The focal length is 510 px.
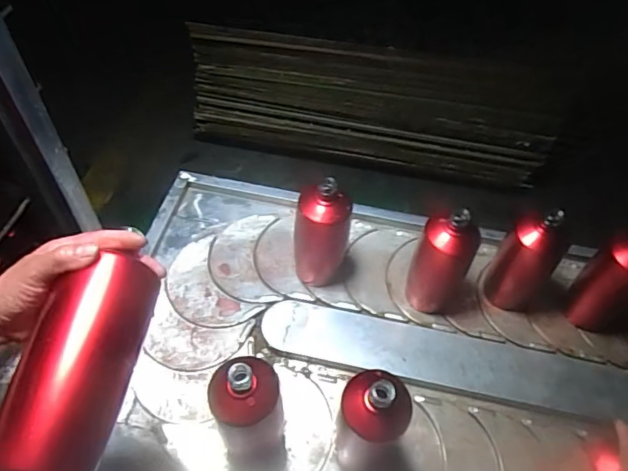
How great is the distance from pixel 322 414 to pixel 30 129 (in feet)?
1.69

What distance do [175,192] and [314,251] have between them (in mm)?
295

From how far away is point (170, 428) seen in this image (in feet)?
2.32

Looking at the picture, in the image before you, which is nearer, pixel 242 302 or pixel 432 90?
pixel 242 302

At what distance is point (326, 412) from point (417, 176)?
1321mm

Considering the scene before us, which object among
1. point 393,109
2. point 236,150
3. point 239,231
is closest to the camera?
point 239,231

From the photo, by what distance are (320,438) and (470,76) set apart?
127.5cm

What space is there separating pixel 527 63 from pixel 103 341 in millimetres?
1523

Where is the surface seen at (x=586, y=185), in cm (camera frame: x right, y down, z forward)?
(91.8, -16.8, 171.9)

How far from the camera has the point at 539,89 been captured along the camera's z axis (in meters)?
1.59

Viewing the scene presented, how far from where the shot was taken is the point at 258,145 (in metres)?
1.91

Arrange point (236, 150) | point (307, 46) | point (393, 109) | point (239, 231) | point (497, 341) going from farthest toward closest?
point (236, 150) > point (393, 109) > point (307, 46) > point (239, 231) > point (497, 341)

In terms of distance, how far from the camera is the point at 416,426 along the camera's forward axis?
725 mm

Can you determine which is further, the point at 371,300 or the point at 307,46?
the point at 307,46

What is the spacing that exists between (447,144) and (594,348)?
41.86 inches

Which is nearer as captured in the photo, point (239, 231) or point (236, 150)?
point (239, 231)

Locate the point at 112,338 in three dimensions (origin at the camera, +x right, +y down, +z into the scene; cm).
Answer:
(-16.7, 8.5, 43.0)

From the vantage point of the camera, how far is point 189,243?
0.89 m

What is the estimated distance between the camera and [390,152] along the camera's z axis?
1.82 meters

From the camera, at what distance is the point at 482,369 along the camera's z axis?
761 millimetres

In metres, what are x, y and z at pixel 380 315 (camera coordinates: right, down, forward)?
(0.107, 0.129, 0.822)

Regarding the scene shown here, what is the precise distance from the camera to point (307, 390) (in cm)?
74.8

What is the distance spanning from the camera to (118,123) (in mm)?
1832
